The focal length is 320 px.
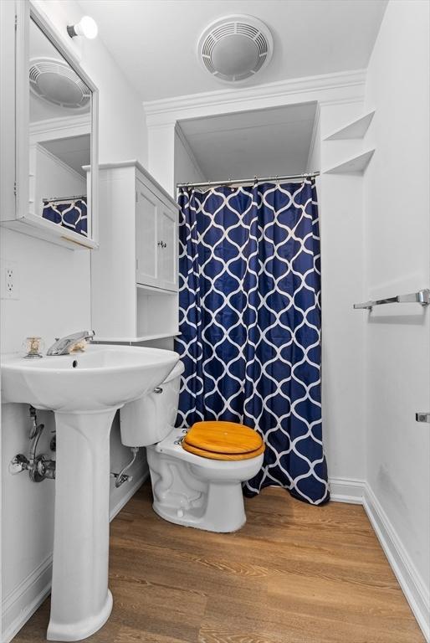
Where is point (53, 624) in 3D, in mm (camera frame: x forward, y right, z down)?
(1013, -511, 959)

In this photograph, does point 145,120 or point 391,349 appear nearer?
point 391,349

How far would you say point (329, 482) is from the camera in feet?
6.02

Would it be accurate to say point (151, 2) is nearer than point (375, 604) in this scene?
No

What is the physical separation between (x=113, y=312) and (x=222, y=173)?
6.22ft

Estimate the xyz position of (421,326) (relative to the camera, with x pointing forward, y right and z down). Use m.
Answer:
(1.11, 0.72, 0.02)

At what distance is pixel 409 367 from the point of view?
121 cm

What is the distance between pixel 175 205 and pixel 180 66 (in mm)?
727

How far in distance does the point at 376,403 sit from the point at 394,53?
157 cm

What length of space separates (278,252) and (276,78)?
3.29ft

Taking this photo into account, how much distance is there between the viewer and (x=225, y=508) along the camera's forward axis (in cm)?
153

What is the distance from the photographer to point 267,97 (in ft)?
6.32

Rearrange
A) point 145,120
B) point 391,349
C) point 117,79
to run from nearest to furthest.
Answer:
point 391,349, point 117,79, point 145,120

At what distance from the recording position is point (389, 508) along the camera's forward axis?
1407 millimetres

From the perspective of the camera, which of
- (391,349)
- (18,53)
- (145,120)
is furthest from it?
(145,120)

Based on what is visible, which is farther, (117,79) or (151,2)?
(117,79)

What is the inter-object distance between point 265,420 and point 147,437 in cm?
72

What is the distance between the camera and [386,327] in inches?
57.4

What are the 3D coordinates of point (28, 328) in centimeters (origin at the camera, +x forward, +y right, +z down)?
(114, -67, 3)

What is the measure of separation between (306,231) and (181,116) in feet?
3.61

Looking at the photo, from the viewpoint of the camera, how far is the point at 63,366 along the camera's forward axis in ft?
3.58

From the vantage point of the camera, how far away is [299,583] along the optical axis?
1.24 meters

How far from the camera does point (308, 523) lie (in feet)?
5.29
